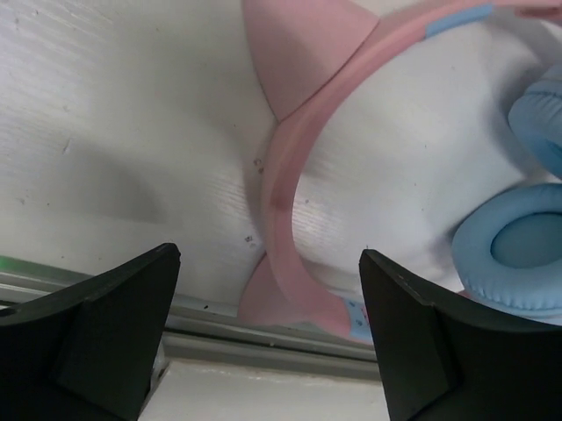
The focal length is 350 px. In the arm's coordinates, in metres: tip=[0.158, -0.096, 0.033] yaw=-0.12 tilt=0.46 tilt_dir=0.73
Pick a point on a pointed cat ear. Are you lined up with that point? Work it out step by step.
Pointed cat ear: at (301, 39)
Spot straight below the gripper: (265, 248)
Error right in the image ≈ 0.018 m
Error up in the image ≈ 0.081 m
Image right, in the arm's axes = (cos(yaw), sin(yaw)) = (cos(-0.12), sin(-0.12)) = (0.993, -0.120)
Image up, in the arm's axes = (-sin(yaw), cos(yaw)) = (0.120, 0.993)
Move = error right * image right + error up * image up = 0.018 * (0.993, -0.120) + 0.081 * (0.120, 0.993) = (0.028, 0.078) m
Goal = tip + move = (0.158, -0.096) + (0.028, 0.078) = (0.186, -0.018) m
Distance to move = sqrt(0.028^2 + 0.078^2) = 0.083 m
Lined up (within 0.02 m)? 0.083 >= 0.02, so no
